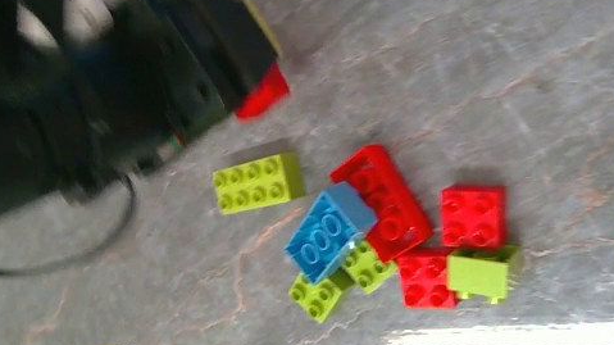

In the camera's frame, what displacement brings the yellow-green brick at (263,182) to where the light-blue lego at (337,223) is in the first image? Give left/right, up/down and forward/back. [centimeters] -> Right by 5.3 cm, down by 2.4 cm and back by 4.4 cm
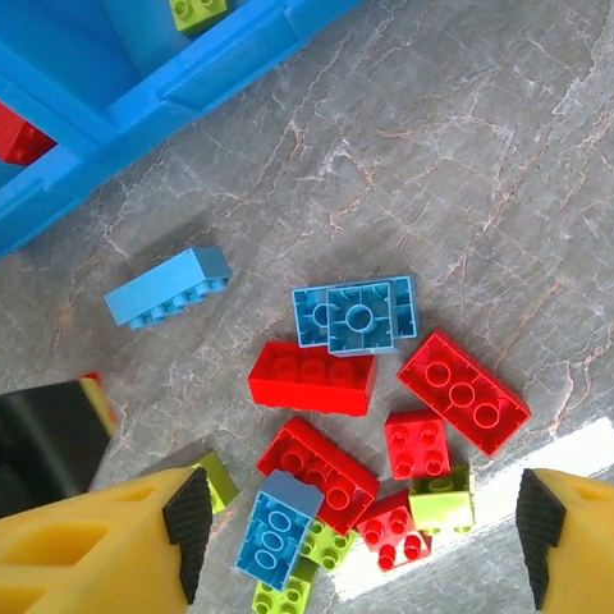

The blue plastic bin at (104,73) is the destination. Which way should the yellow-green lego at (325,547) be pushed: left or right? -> Left
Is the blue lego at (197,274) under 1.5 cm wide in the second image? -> No
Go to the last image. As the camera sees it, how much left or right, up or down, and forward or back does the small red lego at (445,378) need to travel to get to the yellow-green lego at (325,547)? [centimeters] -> Left by 6.5 cm, down by 10.6 cm and forward by 3.4 cm
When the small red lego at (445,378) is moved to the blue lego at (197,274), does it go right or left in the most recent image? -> Left
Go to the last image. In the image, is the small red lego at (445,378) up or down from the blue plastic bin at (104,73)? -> Down
